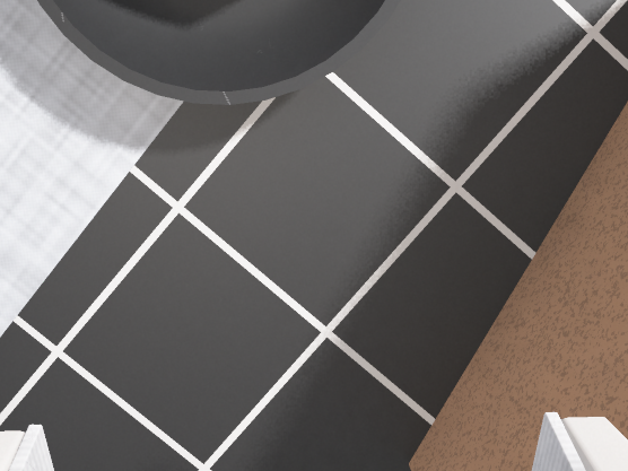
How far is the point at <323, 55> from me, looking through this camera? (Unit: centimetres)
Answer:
Around 15.6 cm.
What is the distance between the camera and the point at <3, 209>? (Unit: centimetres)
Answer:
Around 17.9 cm.
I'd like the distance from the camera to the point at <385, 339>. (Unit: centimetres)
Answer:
Around 18.6 cm.
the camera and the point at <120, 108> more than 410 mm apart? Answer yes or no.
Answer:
No.
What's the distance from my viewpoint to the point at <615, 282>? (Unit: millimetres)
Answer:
Around 138 mm.
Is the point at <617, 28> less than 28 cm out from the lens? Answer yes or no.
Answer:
Yes.
